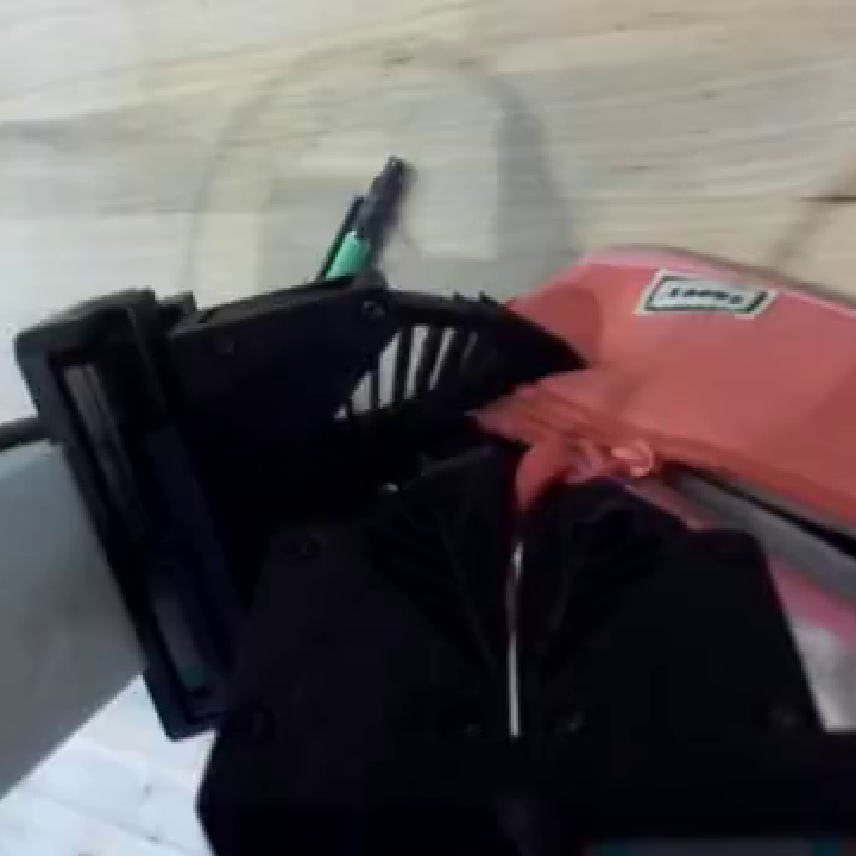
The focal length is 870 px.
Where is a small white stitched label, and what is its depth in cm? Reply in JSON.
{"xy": [678, 293], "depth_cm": 25.4}
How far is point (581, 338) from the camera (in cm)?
25.1
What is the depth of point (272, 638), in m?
0.127
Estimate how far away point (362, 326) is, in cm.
20.2
